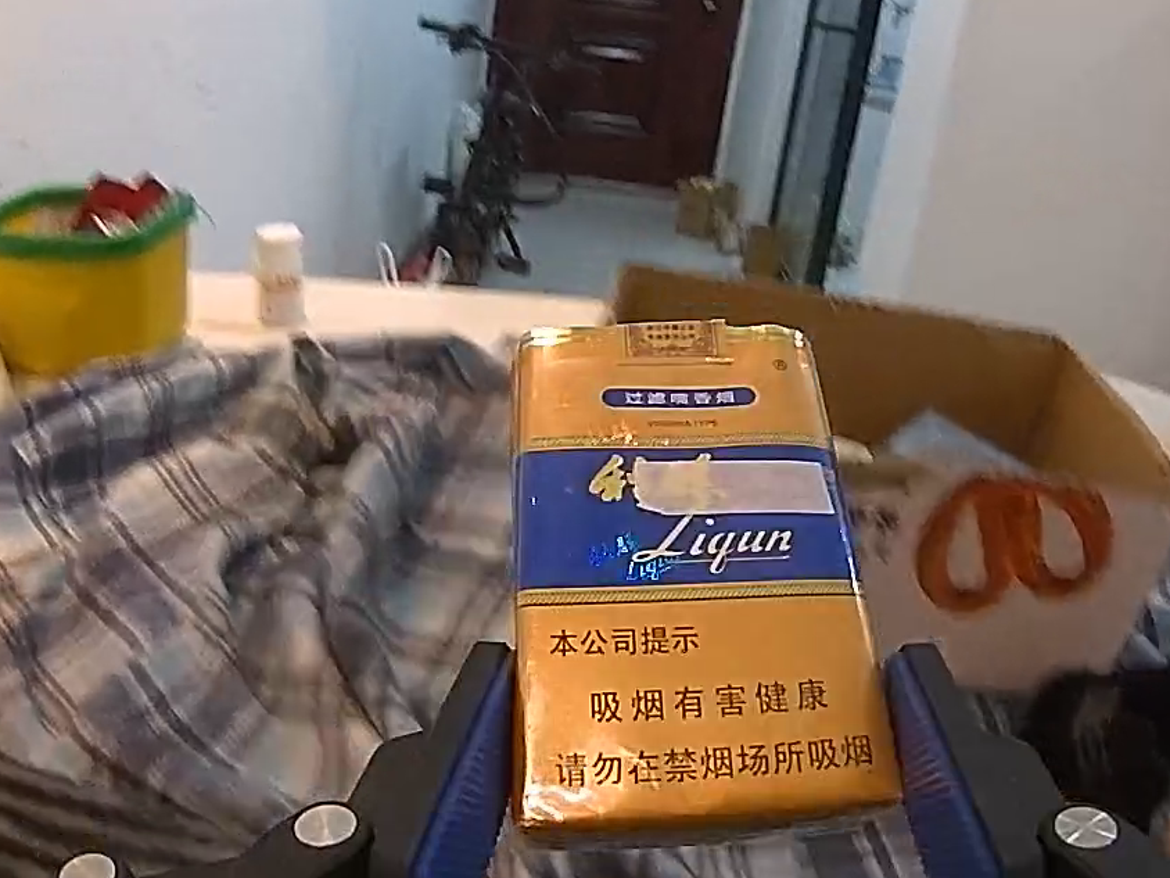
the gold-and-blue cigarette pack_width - 4.9 cm
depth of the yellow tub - 35.8 cm
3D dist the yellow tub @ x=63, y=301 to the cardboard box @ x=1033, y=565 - 47.6 cm
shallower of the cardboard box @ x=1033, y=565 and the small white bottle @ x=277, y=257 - The cardboard box
